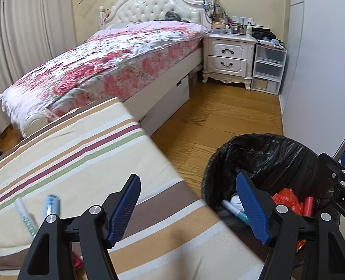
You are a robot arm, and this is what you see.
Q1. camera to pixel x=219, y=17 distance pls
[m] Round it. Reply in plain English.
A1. Looks like 1.48m.

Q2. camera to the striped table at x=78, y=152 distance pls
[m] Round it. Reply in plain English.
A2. Looks like 0.23m.

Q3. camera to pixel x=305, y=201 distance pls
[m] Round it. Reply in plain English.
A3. Looks like 0.24m.

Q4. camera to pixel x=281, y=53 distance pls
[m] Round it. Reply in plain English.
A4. Looks like 1.19m.

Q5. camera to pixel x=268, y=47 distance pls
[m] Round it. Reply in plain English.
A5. Looks like 1.22m.

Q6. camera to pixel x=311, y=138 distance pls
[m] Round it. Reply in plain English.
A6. Looks like 0.55m.

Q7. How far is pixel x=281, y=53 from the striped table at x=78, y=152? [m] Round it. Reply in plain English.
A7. About 1.76m apart.

